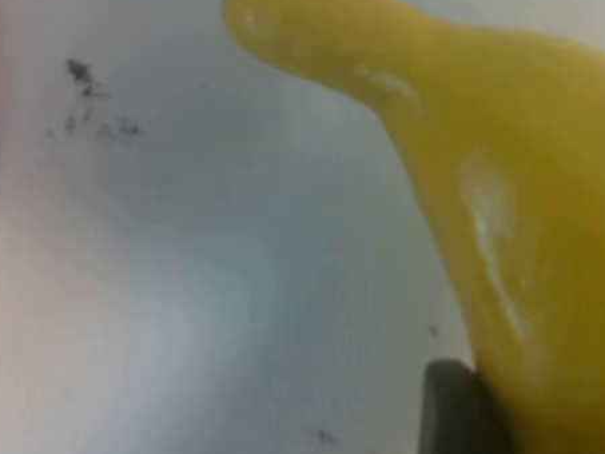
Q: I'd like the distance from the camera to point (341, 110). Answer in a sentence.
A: The range from the camera to point (341, 110) is 14.0cm.
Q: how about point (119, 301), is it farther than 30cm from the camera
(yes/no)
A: No
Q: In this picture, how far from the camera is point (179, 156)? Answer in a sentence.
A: From the lens, point (179, 156) is about 13.9cm away.
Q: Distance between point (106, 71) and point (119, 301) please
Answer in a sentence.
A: Measured in 3D, the distance from point (106, 71) to point (119, 301) is 4.0cm.
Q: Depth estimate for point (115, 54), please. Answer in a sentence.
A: The camera's distance to point (115, 54) comes out to 13.5cm.
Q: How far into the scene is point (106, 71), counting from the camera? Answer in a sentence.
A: Point (106, 71) has a depth from the camera of 13.6cm.
